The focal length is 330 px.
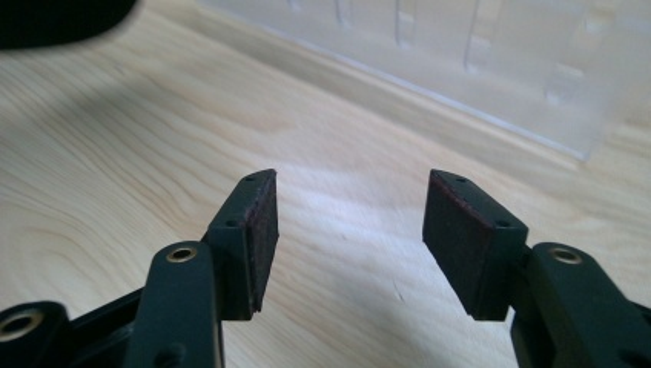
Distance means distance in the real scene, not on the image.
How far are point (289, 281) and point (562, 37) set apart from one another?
15.3 centimetres

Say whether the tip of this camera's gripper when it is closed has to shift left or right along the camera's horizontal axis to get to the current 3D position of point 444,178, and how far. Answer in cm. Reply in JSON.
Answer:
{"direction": "right", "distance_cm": 2.5}

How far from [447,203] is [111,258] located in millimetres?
157

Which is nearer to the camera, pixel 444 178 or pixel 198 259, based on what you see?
pixel 198 259

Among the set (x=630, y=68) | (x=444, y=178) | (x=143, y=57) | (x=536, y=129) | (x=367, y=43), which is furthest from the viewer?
(x=143, y=57)

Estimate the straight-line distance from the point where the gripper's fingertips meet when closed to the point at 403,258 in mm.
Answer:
53

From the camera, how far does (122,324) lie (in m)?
0.065

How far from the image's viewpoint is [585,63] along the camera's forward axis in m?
0.137

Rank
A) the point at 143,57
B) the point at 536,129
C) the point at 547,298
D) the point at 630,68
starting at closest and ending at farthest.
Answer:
the point at 547,298 → the point at 630,68 → the point at 536,129 → the point at 143,57

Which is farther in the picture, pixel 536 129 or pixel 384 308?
pixel 536 129

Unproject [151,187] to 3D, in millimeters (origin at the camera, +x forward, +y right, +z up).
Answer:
(180, -94, -2)

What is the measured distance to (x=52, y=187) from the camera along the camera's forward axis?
0.185 metres

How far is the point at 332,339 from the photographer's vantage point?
13.4 cm

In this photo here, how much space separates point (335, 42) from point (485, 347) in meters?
0.184

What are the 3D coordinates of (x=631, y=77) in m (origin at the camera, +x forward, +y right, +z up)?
(0.132, 0.122, 0.042)

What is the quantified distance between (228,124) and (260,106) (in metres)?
0.023

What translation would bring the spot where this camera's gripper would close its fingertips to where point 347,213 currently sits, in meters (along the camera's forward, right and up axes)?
(0.051, 0.002, -0.008)

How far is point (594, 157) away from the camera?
170 mm

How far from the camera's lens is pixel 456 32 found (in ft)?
0.521

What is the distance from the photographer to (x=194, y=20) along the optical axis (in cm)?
26.3

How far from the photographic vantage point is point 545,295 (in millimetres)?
61

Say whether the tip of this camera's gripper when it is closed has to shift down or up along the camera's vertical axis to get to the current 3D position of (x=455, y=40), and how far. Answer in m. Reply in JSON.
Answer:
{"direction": "up", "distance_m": 0.076}

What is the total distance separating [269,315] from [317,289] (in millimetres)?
23

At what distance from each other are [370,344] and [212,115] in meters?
0.156

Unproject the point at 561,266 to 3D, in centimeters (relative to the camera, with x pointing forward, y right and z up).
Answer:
(6.4, 4.5, -1.6)

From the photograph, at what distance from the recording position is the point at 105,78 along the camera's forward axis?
0.763ft

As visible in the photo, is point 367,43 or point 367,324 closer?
point 367,324
